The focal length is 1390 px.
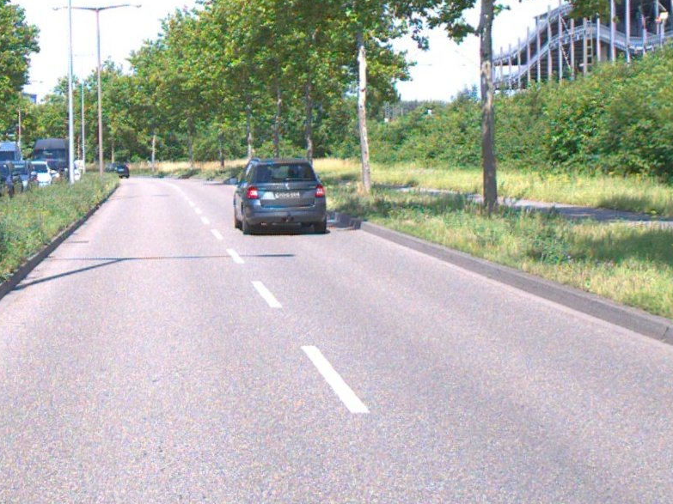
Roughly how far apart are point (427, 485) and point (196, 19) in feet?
214

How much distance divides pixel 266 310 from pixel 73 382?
436 cm

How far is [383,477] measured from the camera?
663 cm

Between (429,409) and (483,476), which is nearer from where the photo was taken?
(483,476)

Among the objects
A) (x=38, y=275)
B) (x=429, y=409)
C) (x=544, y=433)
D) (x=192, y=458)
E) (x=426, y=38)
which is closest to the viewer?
(x=192, y=458)

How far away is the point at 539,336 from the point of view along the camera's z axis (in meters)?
11.7

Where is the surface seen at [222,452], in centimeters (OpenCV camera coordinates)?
(-59, 98, 720)

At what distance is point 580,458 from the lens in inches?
286

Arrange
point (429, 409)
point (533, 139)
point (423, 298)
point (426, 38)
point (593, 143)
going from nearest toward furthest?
point (429, 409) < point (423, 298) < point (426, 38) < point (593, 143) < point (533, 139)

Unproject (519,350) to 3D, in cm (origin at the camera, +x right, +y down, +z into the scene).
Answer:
(140, 72, 1098)

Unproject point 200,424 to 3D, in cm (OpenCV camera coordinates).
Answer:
(-78, 94, 796)

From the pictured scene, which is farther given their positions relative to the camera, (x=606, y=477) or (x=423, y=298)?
(x=423, y=298)

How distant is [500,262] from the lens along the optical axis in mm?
17771

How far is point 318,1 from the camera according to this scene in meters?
42.4

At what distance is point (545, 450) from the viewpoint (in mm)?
7439

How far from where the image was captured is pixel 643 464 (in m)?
7.11

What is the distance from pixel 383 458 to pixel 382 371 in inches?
109

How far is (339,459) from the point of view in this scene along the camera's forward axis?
7.05 meters

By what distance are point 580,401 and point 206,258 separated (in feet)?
37.9

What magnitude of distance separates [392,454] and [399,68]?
50212 mm

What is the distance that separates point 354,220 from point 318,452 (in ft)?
73.4

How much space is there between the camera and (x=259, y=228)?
88.0 feet

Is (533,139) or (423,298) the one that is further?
(533,139)
